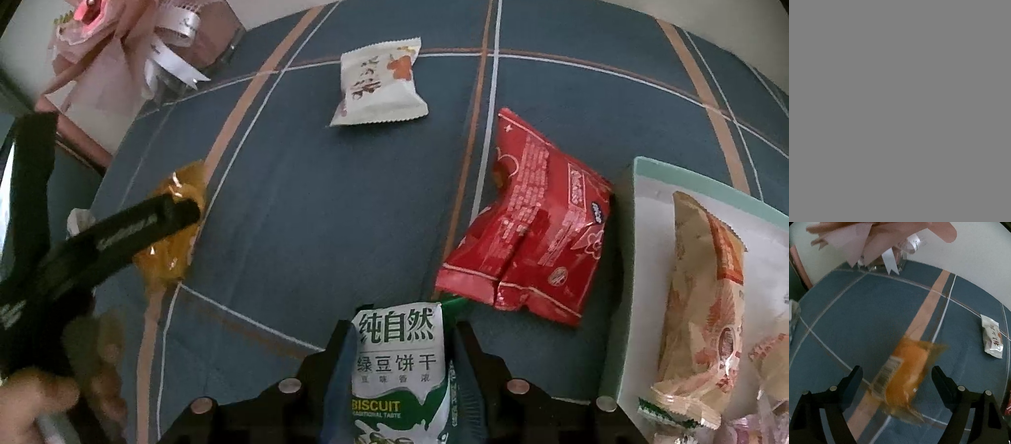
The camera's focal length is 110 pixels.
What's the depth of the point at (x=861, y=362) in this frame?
Approximately 14.1 cm.
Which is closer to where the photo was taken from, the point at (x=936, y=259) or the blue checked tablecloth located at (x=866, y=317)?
The nearer one is the blue checked tablecloth located at (x=866, y=317).
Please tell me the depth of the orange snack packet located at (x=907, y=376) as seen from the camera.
9.2 cm.
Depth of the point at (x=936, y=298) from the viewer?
Approximately 20.5 cm.
